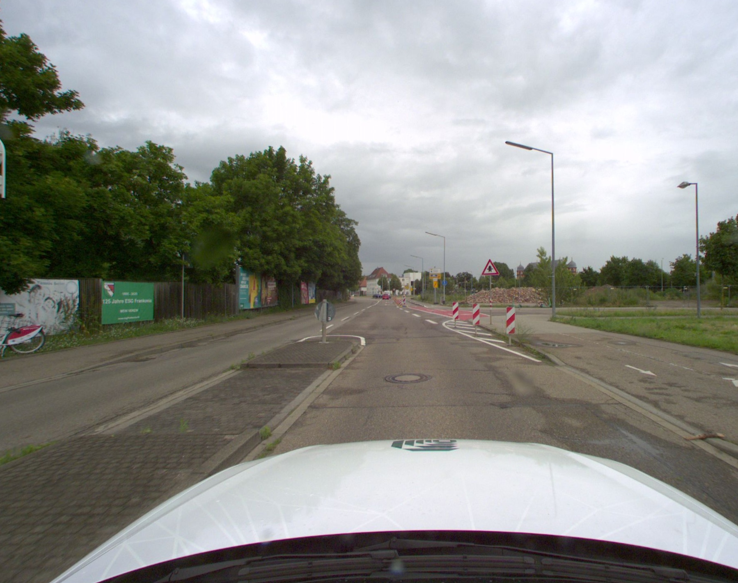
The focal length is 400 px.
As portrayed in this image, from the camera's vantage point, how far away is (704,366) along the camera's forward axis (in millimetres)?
6633

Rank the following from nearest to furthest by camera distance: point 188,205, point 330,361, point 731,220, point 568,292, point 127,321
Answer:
point 330,361 < point 127,321 < point 188,205 < point 731,220 < point 568,292

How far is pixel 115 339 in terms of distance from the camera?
537 inches

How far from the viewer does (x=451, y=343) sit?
460 inches

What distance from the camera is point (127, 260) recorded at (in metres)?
18.1

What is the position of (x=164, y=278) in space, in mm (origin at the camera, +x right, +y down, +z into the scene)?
(-8629, -545, 18479)

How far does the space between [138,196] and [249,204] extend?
29.7 feet

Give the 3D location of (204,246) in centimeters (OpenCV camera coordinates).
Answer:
(-746, -205, 1963)

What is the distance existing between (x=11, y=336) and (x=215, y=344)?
451cm

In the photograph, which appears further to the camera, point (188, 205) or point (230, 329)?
point (188, 205)

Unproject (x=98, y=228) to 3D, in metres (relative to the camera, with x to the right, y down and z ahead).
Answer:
(-11.79, -2.74, 19.37)

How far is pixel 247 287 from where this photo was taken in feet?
84.7

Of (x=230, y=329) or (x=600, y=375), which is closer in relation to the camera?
(x=600, y=375)

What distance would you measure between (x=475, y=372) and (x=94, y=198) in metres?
15.2

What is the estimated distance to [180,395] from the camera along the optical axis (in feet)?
21.7

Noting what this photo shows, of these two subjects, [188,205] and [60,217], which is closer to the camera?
[60,217]

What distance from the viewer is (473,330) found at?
1558cm

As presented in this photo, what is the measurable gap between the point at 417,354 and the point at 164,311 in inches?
512

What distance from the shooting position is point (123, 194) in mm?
16504

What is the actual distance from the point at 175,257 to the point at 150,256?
1009mm

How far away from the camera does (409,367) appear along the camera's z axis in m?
8.12

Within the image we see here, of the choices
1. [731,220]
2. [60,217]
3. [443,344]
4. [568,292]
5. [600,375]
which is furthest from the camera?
[568,292]

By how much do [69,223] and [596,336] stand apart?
1658cm
